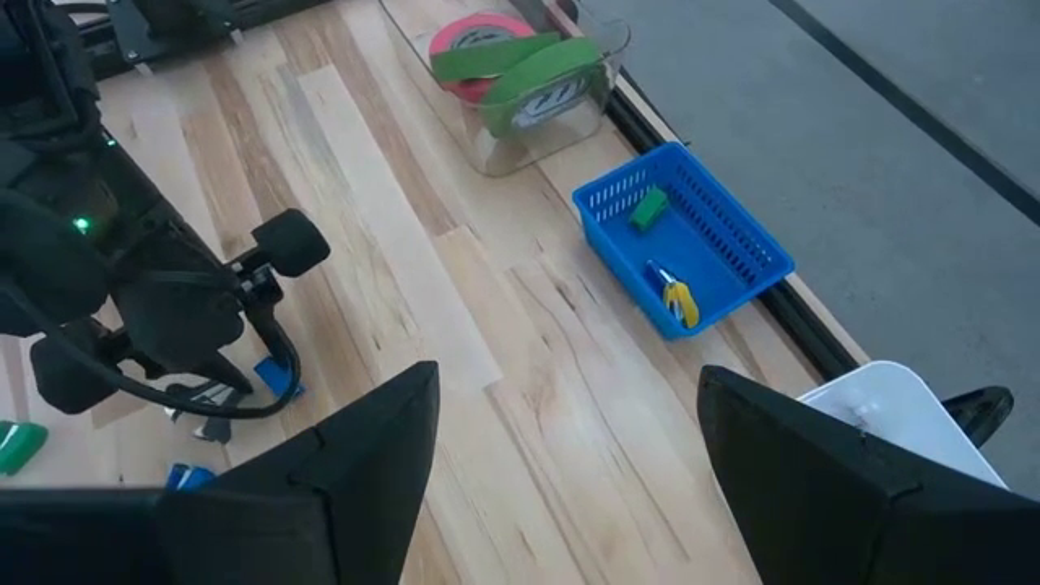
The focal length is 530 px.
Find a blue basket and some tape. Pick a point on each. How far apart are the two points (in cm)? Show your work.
Blue basket: pixel (706, 241), depth: about 47.6 cm
Tape: pixel (554, 78), depth: about 43.1 cm
Gap across the image: about 18.9 cm
Depth gap = 47.6 - 43.1 = 4.5 cm
Straight-line distance = sqrt(gap across the image^2 + depth gap^2) = sqrt(18.9^2 + 4.5^2) = 19.4 cm
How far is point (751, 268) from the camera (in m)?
0.447
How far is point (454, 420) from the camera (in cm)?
41.8
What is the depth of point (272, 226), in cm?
37.1
